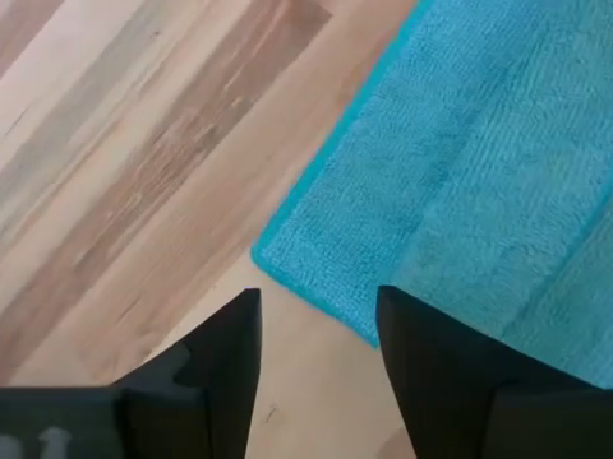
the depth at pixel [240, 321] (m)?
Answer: Roughly 0.08 m.
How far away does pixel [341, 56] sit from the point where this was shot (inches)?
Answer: I'd say 7 in.
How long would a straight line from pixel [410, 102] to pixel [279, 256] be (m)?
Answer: About 0.08 m apart.
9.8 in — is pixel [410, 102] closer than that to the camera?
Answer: Yes
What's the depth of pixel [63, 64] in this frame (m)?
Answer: Close to 0.21 m.
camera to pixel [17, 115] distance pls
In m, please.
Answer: About 0.21 m.
